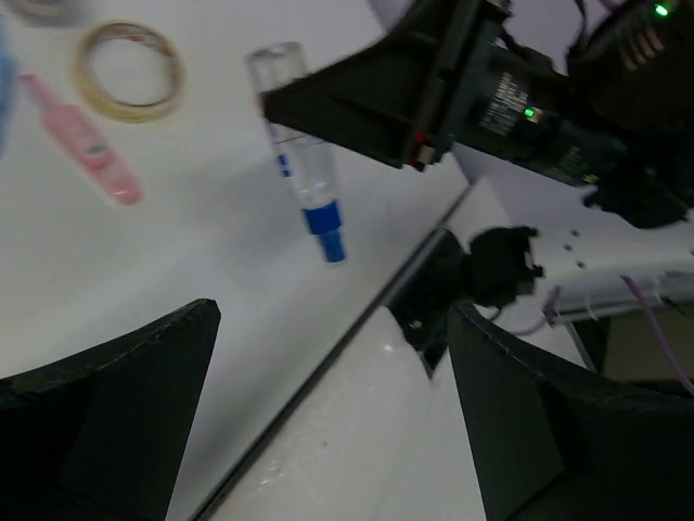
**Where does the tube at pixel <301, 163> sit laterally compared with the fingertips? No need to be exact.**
2 cm to the left

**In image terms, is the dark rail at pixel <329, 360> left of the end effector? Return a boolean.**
true

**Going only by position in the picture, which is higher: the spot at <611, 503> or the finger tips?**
the finger tips

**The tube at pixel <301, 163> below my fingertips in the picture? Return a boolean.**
false

